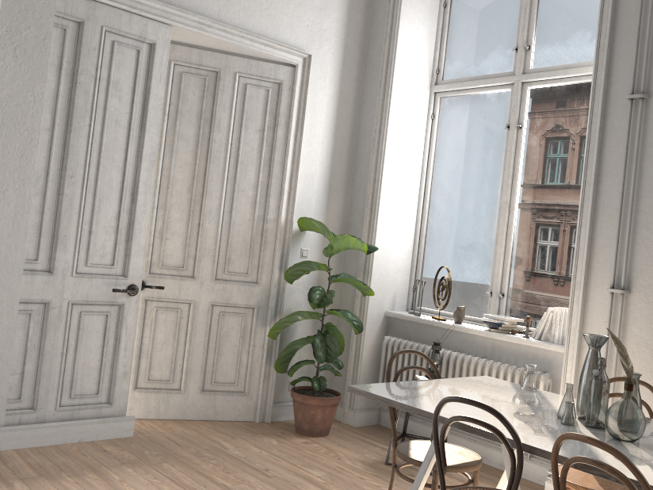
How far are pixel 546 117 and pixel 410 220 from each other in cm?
143

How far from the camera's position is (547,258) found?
5.07 meters

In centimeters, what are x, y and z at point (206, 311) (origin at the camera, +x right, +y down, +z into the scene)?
(-91, 50, 540)

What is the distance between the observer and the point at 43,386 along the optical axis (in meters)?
4.47

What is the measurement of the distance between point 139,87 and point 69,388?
2.03 metres

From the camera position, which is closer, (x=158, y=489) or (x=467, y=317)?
(x=158, y=489)

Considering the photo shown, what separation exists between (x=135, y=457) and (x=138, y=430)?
57 cm

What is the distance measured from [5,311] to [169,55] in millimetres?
2187

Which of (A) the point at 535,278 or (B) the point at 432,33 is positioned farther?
(B) the point at 432,33

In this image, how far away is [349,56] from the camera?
19.3 ft

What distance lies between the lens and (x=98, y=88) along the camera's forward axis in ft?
15.0

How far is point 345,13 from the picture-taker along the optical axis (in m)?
5.82

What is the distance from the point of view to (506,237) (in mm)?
5336

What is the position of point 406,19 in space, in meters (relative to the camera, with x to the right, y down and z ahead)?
(0.67, -1.87, 5.77)

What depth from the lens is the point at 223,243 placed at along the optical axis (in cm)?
544

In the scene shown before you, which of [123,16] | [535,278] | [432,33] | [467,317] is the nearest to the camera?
[123,16]

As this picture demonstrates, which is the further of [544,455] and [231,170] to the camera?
[231,170]

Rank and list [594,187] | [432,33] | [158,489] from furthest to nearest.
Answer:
[432,33]
[594,187]
[158,489]

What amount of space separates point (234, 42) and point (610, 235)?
294 centimetres

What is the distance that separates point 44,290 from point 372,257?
8.17ft

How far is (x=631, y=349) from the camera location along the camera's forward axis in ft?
13.3

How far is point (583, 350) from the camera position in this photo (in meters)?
4.27

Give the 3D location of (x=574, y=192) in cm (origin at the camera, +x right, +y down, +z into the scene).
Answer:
(177, -38, 495)
